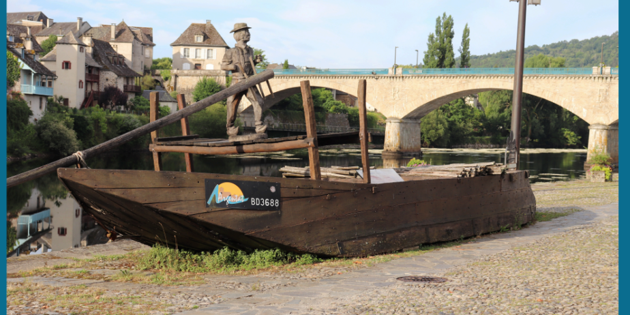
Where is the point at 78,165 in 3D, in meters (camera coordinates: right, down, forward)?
(-2.70, 0.09, 6.35)

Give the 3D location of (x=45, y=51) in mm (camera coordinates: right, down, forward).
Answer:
(-28590, -11241, 58969)

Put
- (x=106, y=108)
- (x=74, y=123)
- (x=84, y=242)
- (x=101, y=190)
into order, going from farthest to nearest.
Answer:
(x=106, y=108) > (x=74, y=123) > (x=84, y=242) > (x=101, y=190)

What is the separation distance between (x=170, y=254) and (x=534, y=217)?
25.7 feet

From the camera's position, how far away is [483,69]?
46.2m

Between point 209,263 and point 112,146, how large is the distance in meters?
1.88

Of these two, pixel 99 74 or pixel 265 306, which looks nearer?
pixel 265 306

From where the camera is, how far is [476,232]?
9.42 m

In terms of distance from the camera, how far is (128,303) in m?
5.20

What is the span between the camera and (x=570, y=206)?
13.7 m

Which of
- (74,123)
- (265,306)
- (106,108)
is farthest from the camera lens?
(106,108)

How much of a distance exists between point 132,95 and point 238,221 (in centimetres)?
5581

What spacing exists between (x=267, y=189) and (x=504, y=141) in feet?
196

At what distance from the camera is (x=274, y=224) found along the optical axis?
6.89 m

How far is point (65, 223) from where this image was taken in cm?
1562

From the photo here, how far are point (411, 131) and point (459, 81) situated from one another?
24.1 feet

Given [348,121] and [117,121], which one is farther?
[348,121]

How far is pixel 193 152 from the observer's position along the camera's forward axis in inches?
288

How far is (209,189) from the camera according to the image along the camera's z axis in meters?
6.52

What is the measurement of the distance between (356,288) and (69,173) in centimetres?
331

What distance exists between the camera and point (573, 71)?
42750 millimetres

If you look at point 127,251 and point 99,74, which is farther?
point 99,74

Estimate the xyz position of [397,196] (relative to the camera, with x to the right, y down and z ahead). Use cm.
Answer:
(116, 54, 786)
